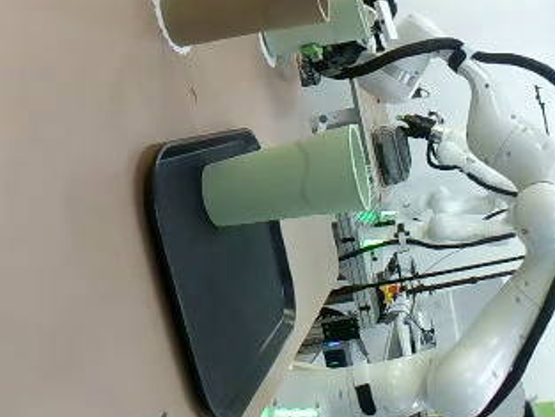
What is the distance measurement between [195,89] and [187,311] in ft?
0.815

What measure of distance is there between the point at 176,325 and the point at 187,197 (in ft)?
0.422

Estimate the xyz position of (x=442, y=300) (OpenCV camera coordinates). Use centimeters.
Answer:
(74.2, 42.2, 282.9)

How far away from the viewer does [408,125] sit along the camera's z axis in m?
2.765

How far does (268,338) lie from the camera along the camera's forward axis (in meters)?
0.750

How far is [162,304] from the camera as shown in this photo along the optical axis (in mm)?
526

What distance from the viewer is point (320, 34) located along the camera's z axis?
99.6cm

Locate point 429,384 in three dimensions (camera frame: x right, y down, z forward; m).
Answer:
(0.248, 0.293, 1.019)

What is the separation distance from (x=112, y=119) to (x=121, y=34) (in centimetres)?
8.5

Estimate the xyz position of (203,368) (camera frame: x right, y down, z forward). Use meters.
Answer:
(-0.066, 0.137, 0.542)

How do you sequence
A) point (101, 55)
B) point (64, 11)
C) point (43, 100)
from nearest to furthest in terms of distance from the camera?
point (43, 100) → point (64, 11) → point (101, 55)

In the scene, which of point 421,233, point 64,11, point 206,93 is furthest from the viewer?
point 421,233

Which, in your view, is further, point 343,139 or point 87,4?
point 343,139

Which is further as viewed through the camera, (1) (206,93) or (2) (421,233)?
(2) (421,233)

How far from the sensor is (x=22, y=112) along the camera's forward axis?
0.386 m

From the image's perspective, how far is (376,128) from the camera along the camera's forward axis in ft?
8.565

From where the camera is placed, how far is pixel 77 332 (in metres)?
0.403

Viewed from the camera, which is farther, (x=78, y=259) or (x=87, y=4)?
(x=87, y=4)

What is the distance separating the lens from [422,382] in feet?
3.480

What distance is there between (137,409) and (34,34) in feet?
0.894

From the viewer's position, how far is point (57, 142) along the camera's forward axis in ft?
1.376

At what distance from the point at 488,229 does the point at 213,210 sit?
2.010m

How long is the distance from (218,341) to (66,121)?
272mm
